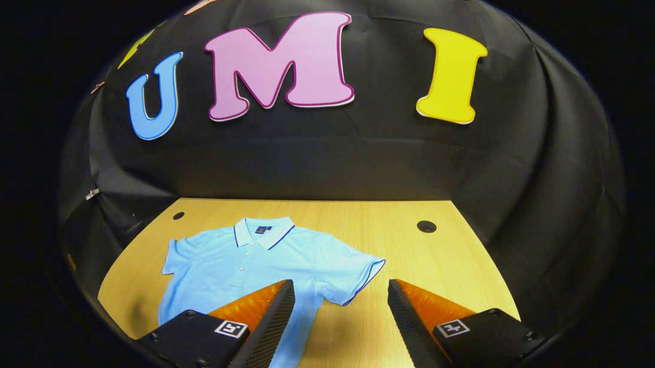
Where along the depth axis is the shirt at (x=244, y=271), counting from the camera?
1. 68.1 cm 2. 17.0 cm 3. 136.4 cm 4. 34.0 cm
4
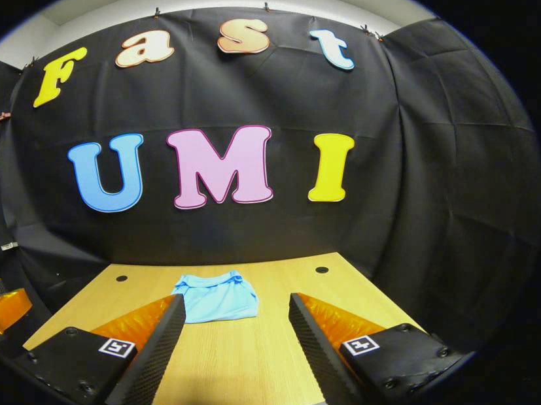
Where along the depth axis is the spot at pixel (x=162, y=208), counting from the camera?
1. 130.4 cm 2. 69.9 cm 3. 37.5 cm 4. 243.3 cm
2
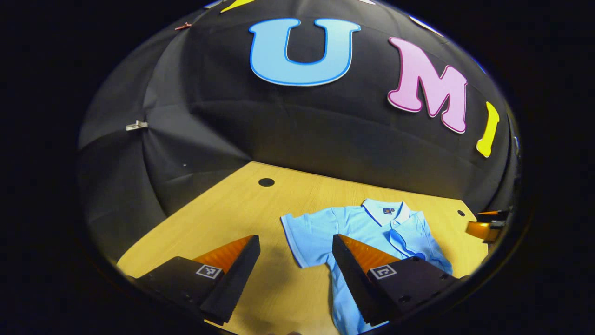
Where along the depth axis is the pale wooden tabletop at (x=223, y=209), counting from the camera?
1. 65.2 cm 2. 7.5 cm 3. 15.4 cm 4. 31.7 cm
4
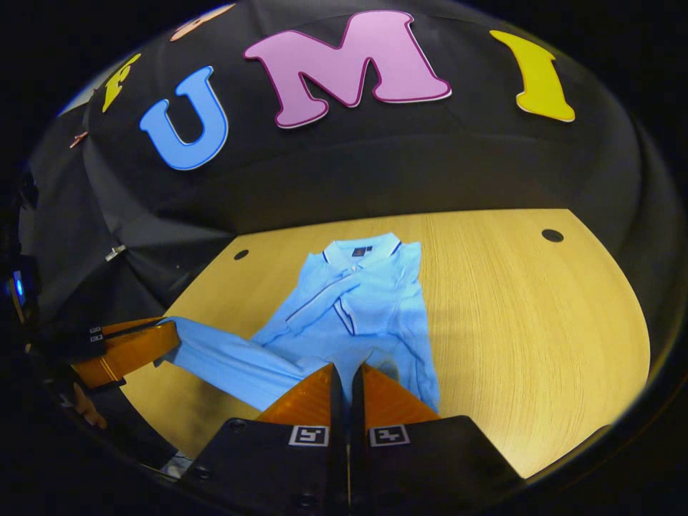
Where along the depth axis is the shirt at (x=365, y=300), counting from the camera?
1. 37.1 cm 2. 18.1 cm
1
